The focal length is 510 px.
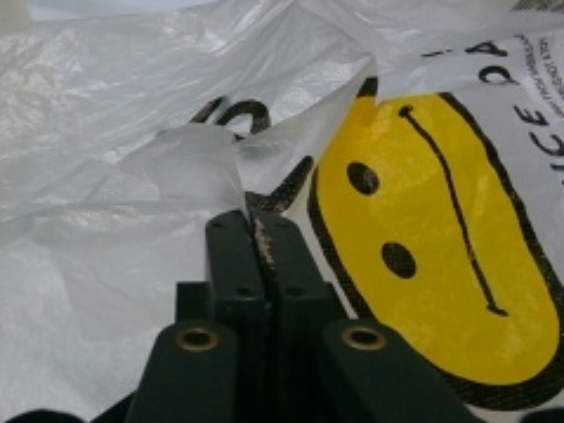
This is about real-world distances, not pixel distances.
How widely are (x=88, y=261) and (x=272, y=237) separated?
0.17 m

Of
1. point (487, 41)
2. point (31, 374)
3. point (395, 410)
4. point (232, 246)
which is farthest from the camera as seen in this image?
point (487, 41)

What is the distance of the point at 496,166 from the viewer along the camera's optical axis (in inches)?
9.79

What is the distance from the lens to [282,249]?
9.5 centimetres

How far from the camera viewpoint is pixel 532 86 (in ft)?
0.92

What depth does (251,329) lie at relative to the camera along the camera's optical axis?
7.9cm

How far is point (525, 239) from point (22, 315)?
0.755 ft

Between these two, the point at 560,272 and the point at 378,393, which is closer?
the point at 378,393

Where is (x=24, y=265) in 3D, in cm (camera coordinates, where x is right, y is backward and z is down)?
(-13.4, -25.1, 2.9)

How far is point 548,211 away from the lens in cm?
24.1

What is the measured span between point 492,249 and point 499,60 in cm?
11.8

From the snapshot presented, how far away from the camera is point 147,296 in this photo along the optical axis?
0.762 ft

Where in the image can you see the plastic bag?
(88, 100)

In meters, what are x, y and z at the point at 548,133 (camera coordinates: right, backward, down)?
(0.123, -0.264, -0.037)

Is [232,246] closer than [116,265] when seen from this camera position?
Yes

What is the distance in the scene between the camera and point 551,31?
0.972 ft

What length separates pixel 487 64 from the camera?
0.945 feet

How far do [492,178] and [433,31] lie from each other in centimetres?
10.9
